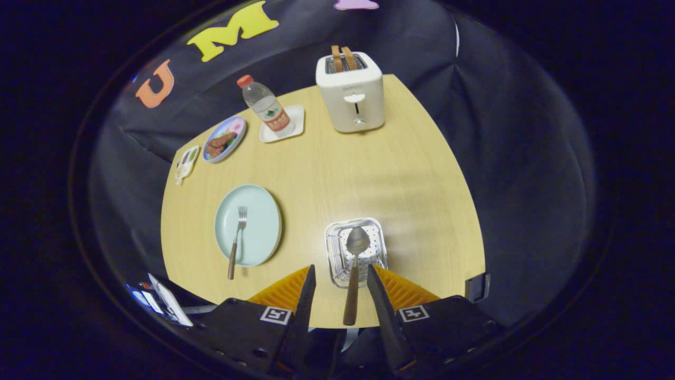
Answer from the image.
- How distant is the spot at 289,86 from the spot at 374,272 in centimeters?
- 74.9cm
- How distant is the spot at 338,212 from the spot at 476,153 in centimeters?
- 54.8cm
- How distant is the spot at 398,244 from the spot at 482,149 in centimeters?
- 51.6cm
